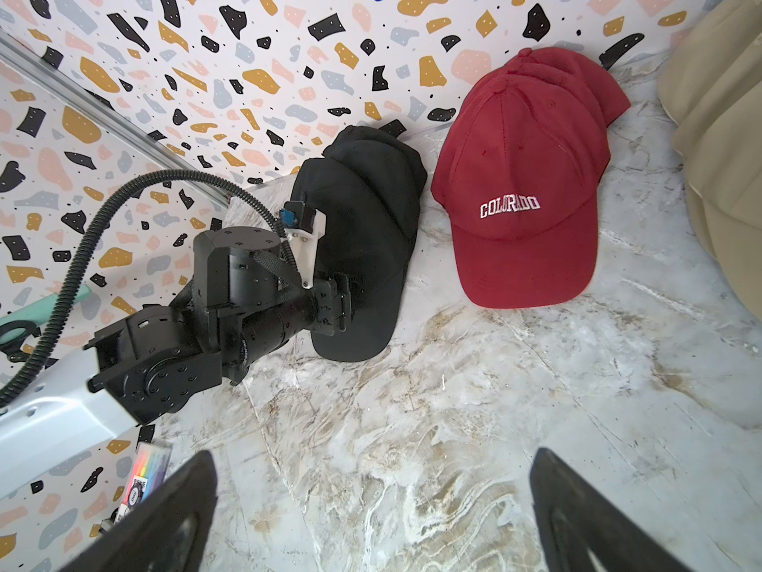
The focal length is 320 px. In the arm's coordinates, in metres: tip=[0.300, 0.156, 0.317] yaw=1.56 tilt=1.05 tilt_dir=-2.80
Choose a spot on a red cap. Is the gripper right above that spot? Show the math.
Red cap: at (525, 151)
Going straight down, the gripper lands at: (530, 469)
Gap right in the picture ≈ 0.067 m
Gap up in the picture ≈ 0.289 m
Picture right, in the arm's axes = (cos(yaw), sin(yaw)) = (cos(1.56), sin(1.56)) = (0.011, 1.000)
Picture up, in the arm's axes = (-sin(yaw), cos(yaw)) = (-1.000, 0.011)
Move = gap right × picture right + gap up × picture up = 0.067 × (0.011, 1.000) + 0.289 × (-1.000, 0.011) = (-0.288, 0.070) m
New position = tip + move = (0.300, 0.156) + (-0.288, 0.070) = (0.012, 0.226) m
Distance to move = √((-0.288)² + 0.070²) = 0.296 m
Lined up (within 0.02 m)? 0.296 ≥ 0.02, so no
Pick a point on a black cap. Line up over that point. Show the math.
Black cap: at (363, 185)
Going straight down, the gripper lands at: (530, 469)
Gap right in the picture ≈ -0.130 m
Gap up in the picture ≈ 0.317 m
Picture right, in the arm's axes = (cos(yaw), sin(yaw)) = (cos(1.56), sin(1.56)) = (0.011, 1.000)
Picture up, in the arm's axes = (-sin(yaw), cos(yaw)) = (-1.000, 0.011)
Move = gap right × picture right + gap up × picture up = -0.130 × (0.011, 1.000) + 0.317 × (-1.000, 0.011) = (-0.318, -0.127) m
New position = tip + move = (0.300, 0.156) + (-0.318, -0.127) = (-0.018, 0.029) m
Distance to move = √((-0.318)² + (-0.127)²) = 0.342 m
Already lined up (within 0.02 m)? 0.342 ≥ 0.02, so no
